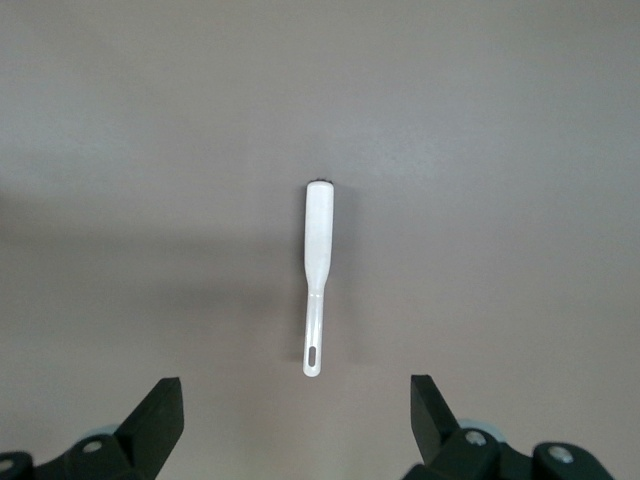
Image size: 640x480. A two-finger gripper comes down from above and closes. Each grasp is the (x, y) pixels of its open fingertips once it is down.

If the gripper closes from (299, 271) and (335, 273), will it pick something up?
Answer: Yes

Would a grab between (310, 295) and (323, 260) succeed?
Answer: No

